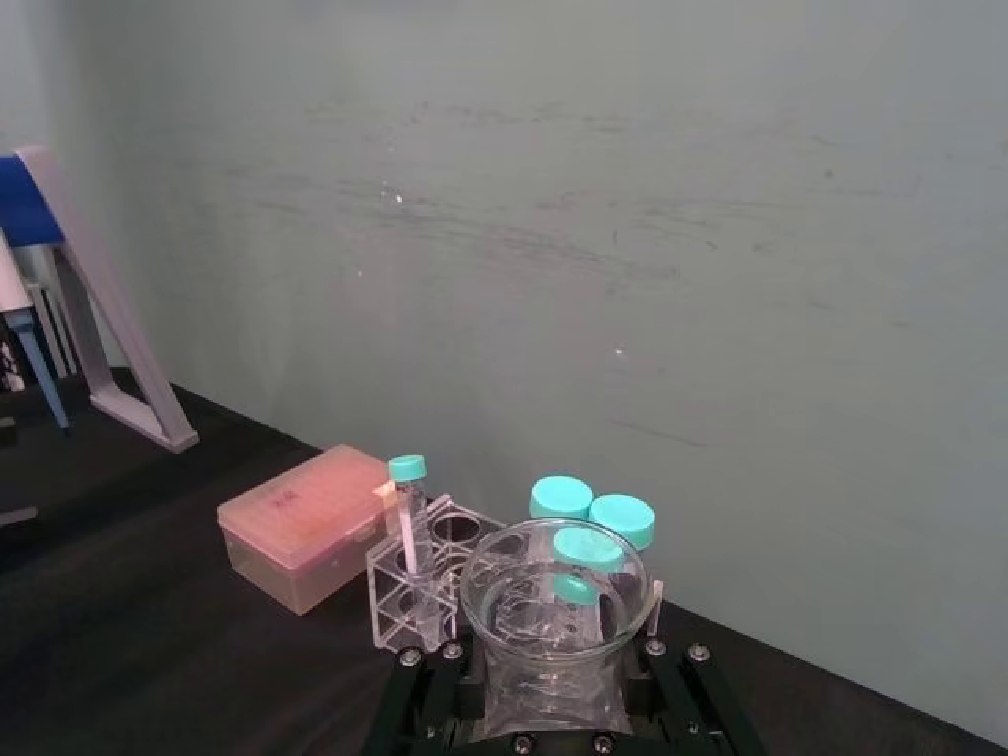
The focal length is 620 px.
Can I get the width of the pink box?
=> Somewhere near 11.4 centimeters.
what is distance of the pink box to the camera
=> I'd estimate 41.5 centimeters.
